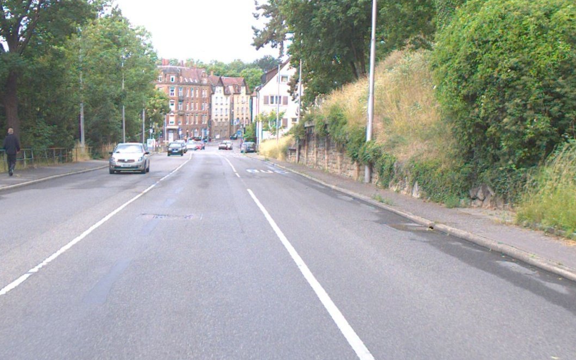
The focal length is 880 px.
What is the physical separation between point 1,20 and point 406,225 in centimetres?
3075

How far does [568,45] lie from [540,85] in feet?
3.18

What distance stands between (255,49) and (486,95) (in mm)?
58788

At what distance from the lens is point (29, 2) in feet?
149

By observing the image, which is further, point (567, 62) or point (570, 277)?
point (567, 62)

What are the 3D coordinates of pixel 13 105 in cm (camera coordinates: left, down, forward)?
(1342, -346, 4193)

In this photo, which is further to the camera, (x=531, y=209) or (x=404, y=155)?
(x=404, y=155)

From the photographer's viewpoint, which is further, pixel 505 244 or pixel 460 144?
pixel 460 144

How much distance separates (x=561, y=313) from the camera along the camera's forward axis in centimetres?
846

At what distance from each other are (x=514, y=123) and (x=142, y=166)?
1032 inches

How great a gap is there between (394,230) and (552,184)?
2.88m

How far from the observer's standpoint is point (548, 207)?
614 inches

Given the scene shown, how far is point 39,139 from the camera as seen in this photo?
4467 centimetres

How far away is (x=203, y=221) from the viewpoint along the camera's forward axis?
16.8 metres

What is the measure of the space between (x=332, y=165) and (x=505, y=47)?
83.3 ft

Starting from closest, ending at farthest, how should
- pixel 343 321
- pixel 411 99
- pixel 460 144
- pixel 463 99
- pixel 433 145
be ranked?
1. pixel 343 321
2. pixel 463 99
3. pixel 460 144
4. pixel 433 145
5. pixel 411 99

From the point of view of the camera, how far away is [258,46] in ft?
252

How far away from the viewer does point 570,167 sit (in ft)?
59.4

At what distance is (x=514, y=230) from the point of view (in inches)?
605

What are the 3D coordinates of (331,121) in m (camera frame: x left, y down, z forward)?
(-2.07, -2.63, 41.98)

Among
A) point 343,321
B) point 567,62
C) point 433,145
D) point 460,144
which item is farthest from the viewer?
point 433,145

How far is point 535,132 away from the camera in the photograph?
19249 mm

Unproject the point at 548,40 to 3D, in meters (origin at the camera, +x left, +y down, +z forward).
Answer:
(-5.57, -2.85, 19.18)
